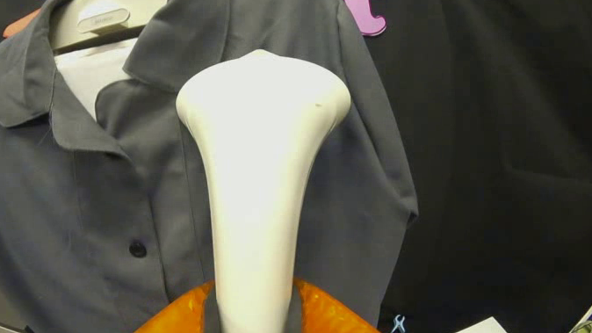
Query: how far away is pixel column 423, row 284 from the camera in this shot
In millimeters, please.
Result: Roughly 1145 millimeters.
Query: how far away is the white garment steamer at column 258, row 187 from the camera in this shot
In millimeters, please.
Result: Roughly 120 millimeters.
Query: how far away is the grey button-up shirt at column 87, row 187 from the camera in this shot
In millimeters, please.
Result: Roughly 165 millimeters.
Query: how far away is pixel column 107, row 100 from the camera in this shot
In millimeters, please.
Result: Roughly 165 millimeters.
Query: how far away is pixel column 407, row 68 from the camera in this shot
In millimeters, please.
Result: Roughly 863 millimeters.
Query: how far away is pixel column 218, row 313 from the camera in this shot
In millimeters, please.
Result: Roughly 107 millimeters.
